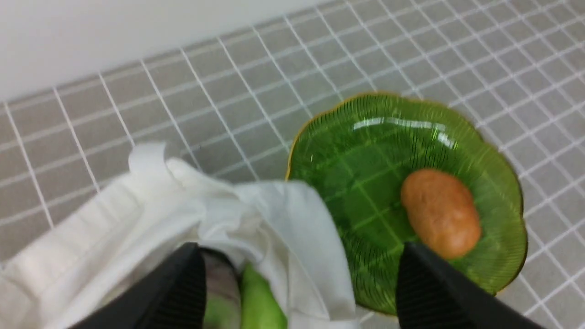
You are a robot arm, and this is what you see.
Suppose the bag located at <204, 220> gets nudged to the left in the picture; would it end up more centred? -> No
If this photo were printed mirror-reversed across a two-page spread, which page would the bag located at <204, 220> be on, left or right? -> Right
Someone facing the camera is told to glance toward the green plate located at <389, 135>. With 12 o'clock straight ahead, should they glance nearer 3 o'clock or 9 o'clock? -> 9 o'clock
